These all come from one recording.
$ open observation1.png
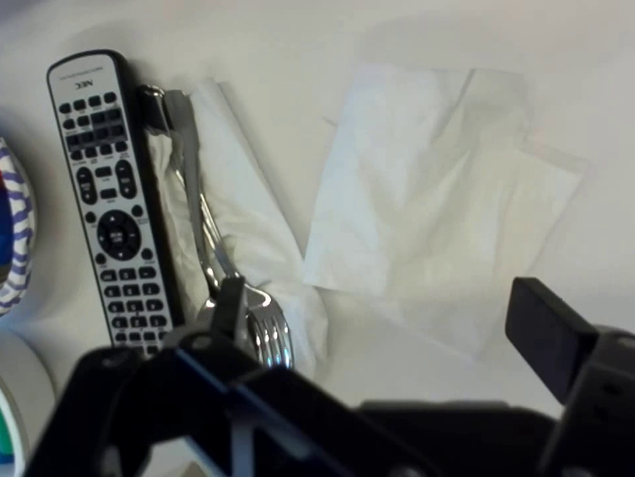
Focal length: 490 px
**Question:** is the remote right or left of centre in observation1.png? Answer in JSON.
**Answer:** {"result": "left"}

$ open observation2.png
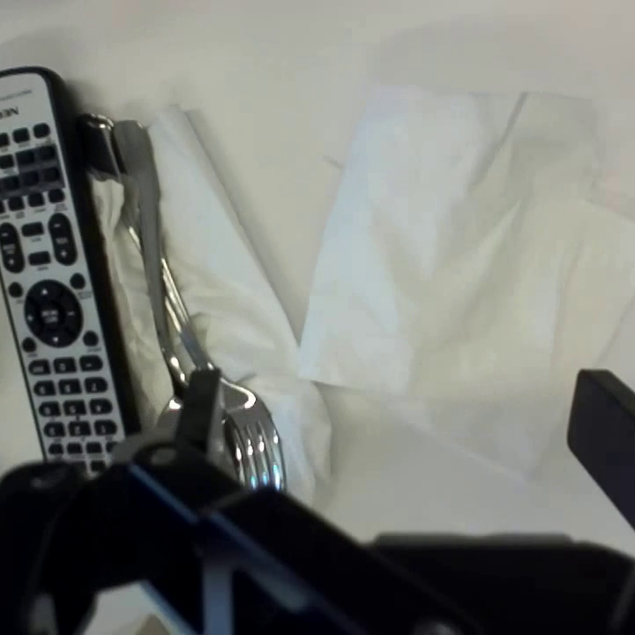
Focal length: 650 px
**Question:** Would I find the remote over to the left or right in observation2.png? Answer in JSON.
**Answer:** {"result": "left"}

